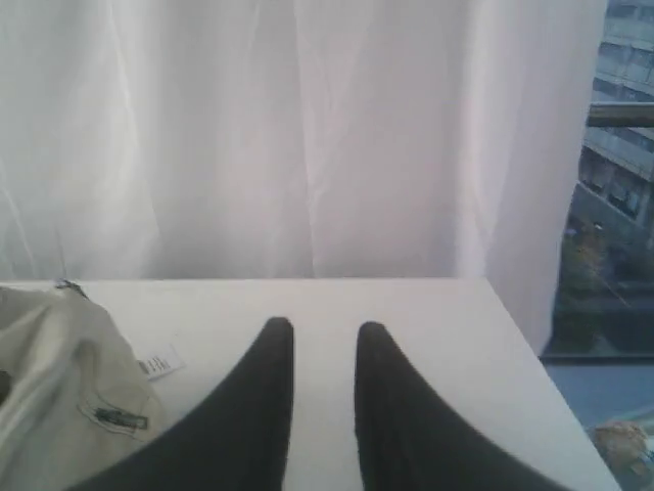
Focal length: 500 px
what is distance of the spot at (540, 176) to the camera 814 millimeters from the camera.
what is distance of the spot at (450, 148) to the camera 820 millimeters from the camera.
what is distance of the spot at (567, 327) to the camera 2267 millimeters from the camera.
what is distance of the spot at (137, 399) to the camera 441 millimeters from the camera.
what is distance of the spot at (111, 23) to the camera 733 millimeters from the camera.
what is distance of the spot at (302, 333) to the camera 672 millimeters from the camera.
